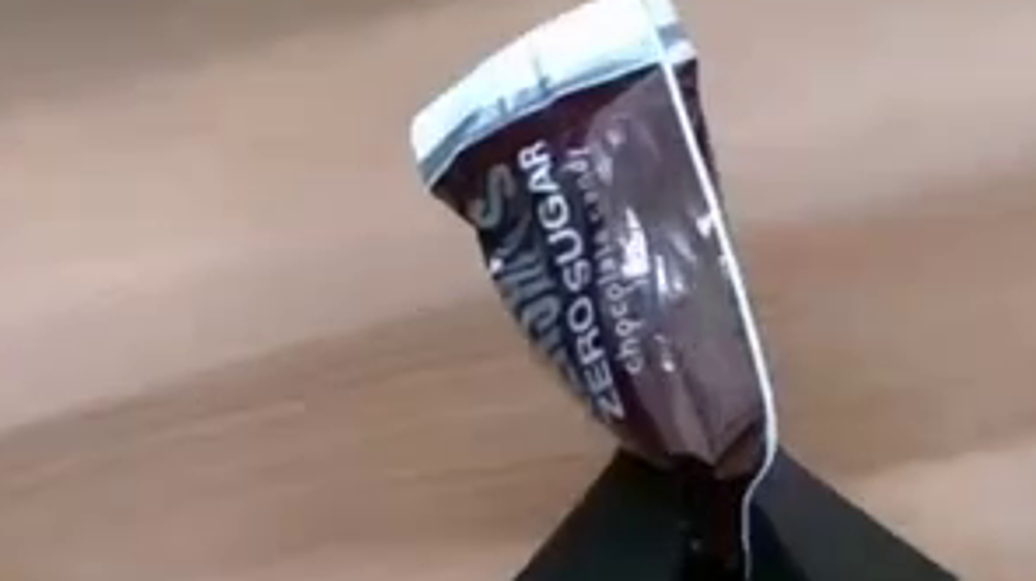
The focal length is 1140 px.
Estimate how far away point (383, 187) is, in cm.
15.0
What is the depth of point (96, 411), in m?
0.153
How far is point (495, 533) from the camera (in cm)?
14.6
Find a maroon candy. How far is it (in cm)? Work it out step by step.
Pixel: (617, 264)
Opposite edges: (521, 39), (740, 478)
Apparent size = √((740 - 521)² + (478 - 39)²) = 491 px
True size ≈ 4.4 cm
Depth = focal length · true size / apparent size = 1140 · 4.4 / 491 = 10.2 cm
